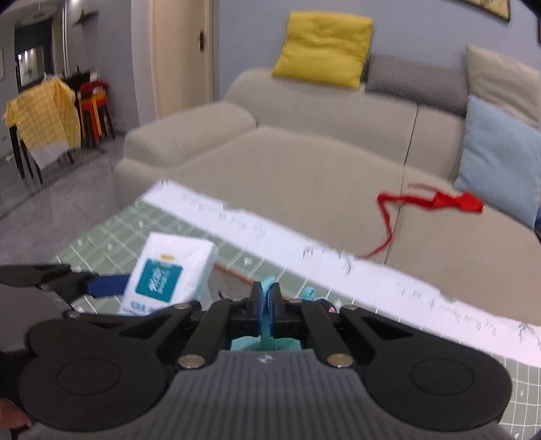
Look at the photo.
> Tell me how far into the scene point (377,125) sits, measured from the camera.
92.5 centimeters.
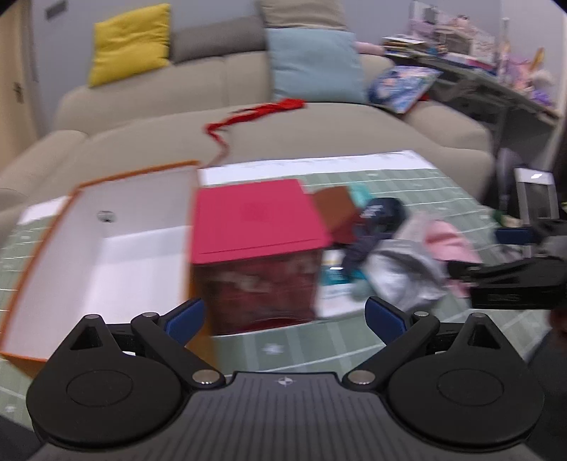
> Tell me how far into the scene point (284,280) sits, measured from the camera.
24.2 centimeters.
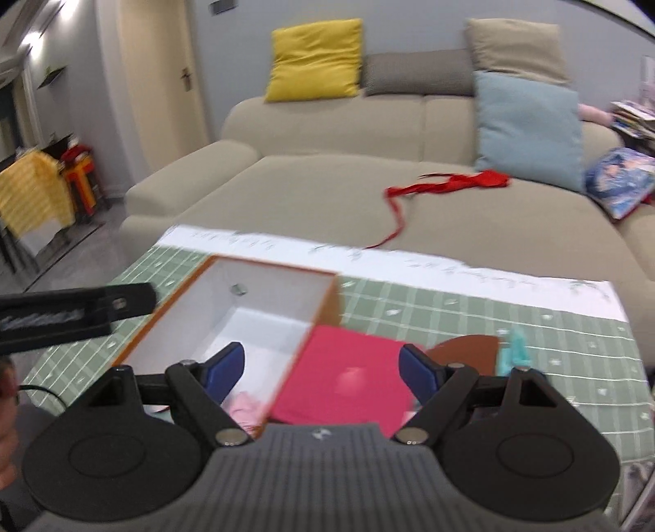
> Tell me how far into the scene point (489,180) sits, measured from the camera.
77.7 centimeters.
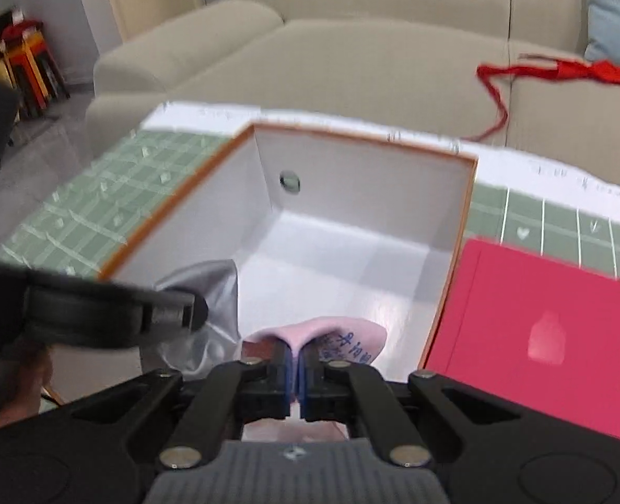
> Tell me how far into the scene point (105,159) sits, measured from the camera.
58.8 centimeters.
